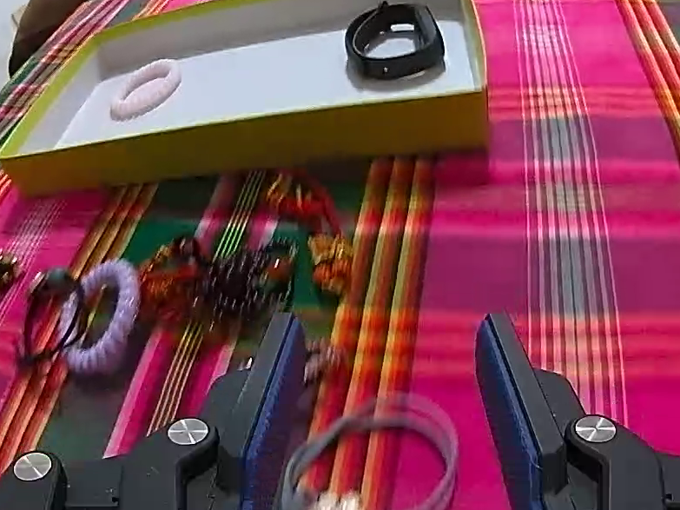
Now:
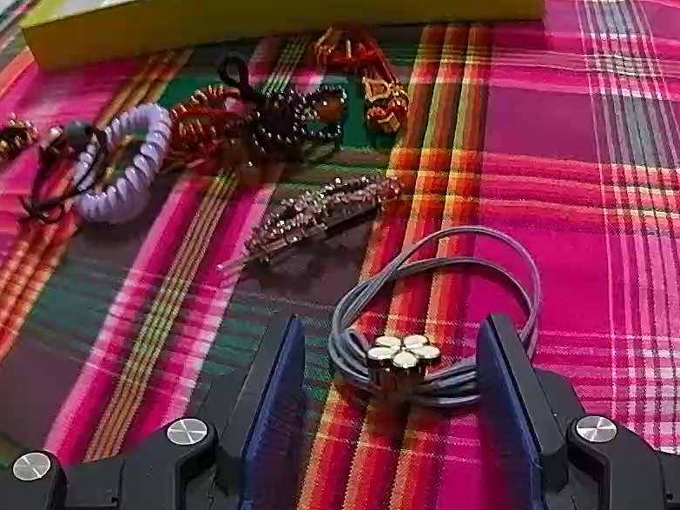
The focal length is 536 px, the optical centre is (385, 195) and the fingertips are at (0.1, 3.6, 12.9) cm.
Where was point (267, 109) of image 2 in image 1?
[222, 275]
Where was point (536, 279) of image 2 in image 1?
[455, 447]
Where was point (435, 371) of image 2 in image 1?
out of view
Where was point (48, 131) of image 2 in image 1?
[32, 271]
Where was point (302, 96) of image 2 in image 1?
[255, 254]
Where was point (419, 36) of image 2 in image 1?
[366, 176]
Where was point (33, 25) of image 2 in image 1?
[7, 157]
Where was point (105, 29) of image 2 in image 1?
[75, 163]
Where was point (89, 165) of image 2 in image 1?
[72, 319]
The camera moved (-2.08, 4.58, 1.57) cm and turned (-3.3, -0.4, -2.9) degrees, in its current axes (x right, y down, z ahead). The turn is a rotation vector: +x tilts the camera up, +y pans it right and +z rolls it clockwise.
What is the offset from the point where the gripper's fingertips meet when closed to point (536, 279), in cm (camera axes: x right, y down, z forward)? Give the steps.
Same point in image 1: (455, 447)
Lens distortion: too large to triangulate
Depth by eye ≈ 14.1 cm
Right of the camera ≈ 4.1 cm
Down from the camera ≈ 2.3 cm
From the fingertips = (right, down, depth) - fingertips = (4.1, 2.3, 14.1) - (0.1, 3.6, 12.9) = (4.0, -1.3, 1.2) cm
Between the fingers? maybe
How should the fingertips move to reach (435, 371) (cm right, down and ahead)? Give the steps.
Same point in image 1: out of view, so can't triangulate
Depth by eye ≈ 12.6 cm
Right of the camera ≈ 1.2 cm
Down from the camera ≈ 4.3 cm
From the fingertips = (right, down, depth) - fingertips = (1.2, 4.3, 12.6) - (0.1, 3.6, 12.9) = (1.1, 0.7, -0.3) cm
Between the fingers? yes
